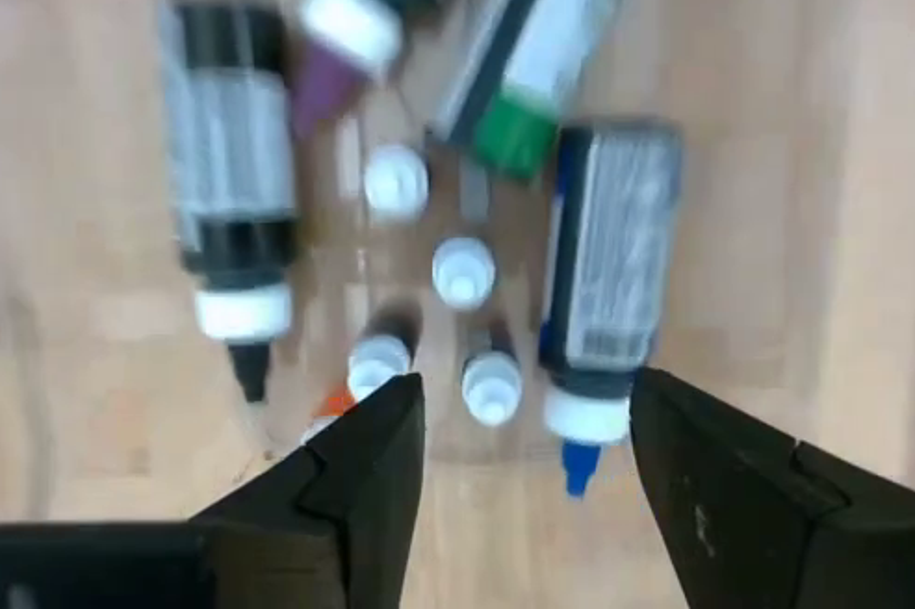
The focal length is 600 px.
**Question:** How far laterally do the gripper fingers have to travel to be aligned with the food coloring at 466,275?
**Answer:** left 0.4 inches

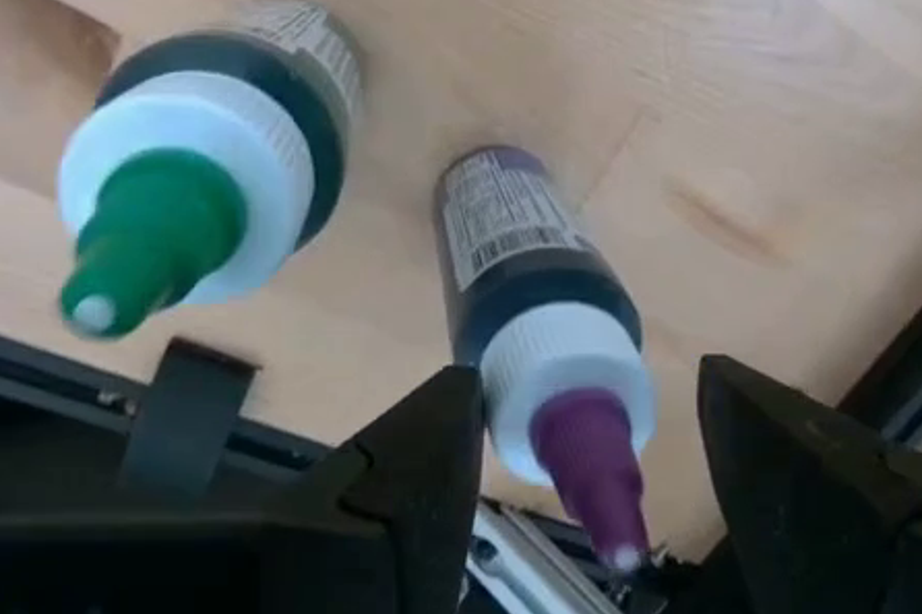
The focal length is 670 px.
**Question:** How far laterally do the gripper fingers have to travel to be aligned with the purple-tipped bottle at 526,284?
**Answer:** left 0.4 inches

